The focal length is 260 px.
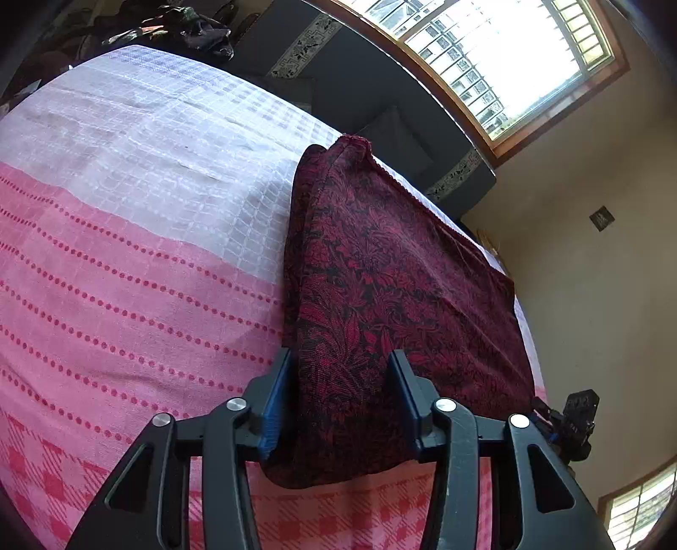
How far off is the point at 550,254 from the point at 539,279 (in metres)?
0.210

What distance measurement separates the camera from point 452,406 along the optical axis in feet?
0.238

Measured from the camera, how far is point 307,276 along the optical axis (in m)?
0.131

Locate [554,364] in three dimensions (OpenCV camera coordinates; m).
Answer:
(1.400, 0.511, 1.200)

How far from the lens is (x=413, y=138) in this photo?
40.21 inches

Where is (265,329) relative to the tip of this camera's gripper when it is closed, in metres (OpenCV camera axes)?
(-0.045, -0.009, 0.021)

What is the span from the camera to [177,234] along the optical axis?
14.0 centimetres

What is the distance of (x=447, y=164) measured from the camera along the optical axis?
1.169 meters

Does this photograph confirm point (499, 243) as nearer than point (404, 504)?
No

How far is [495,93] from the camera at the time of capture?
1.105m

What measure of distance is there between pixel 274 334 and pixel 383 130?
109.5 cm

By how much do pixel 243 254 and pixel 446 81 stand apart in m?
1.672

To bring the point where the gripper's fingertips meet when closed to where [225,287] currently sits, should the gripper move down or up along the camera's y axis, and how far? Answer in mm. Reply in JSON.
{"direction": "up", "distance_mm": 34}

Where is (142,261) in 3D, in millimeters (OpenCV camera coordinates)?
(-112, -14, 118)

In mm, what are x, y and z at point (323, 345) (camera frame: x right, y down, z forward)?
(-7, 25, 110)

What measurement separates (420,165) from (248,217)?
3.773ft

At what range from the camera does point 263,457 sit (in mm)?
61

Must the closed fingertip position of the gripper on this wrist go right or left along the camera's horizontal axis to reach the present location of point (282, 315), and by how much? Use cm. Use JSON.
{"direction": "left", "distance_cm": 3.6}

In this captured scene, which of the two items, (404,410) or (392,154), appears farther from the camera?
(392,154)

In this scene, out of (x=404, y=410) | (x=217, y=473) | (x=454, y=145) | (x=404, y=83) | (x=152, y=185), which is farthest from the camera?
(x=454, y=145)

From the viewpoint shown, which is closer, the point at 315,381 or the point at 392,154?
the point at 315,381

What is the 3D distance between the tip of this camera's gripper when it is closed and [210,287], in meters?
0.084

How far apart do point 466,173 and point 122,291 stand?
1.510 metres

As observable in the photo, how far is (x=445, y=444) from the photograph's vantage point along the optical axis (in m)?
0.060

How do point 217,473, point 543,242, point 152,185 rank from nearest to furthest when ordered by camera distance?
point 217,473, point 152,185, point 543,242

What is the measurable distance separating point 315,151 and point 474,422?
0.228m

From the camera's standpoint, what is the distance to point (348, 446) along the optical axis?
97 millimetres
